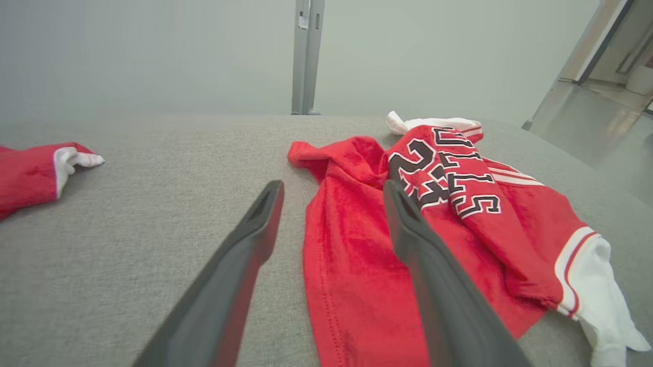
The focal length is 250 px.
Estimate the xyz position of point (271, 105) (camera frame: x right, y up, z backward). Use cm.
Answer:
(-15.4, 19.8, -70.1)

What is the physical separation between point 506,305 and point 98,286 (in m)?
0.307

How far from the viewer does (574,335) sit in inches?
7.43

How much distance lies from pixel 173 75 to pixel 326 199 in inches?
21.59

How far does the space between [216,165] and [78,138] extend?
0.184 metres

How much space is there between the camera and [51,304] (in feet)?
0.515

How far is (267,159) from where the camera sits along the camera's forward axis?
1.014 ft

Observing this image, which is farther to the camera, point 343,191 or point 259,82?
point 259,82

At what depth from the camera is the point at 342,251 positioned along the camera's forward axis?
0.207 m

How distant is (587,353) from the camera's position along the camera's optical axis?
0.584ft

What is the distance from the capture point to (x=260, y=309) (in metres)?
0.176

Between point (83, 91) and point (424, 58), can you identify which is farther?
point (424, 58)

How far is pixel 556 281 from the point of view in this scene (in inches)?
7.53

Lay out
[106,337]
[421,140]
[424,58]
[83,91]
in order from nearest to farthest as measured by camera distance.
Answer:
[106,337] < [421,140] < [83,91] < [424,58]

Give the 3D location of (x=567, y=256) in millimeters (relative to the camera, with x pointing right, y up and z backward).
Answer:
(210, -70, -208)

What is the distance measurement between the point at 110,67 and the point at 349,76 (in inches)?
22.72

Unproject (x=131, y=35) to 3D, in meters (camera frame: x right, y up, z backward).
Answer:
(-0.401, 0.289, -0.496)

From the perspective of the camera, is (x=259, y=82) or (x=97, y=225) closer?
(x=97, y=225)

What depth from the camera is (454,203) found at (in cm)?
23.5

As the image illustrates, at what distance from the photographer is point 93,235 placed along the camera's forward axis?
7.84 inches

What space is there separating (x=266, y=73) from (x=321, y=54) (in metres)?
0.155

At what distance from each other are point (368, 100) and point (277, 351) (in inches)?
29.75

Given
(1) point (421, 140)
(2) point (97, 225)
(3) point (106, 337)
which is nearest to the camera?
(3) point (106, 337)
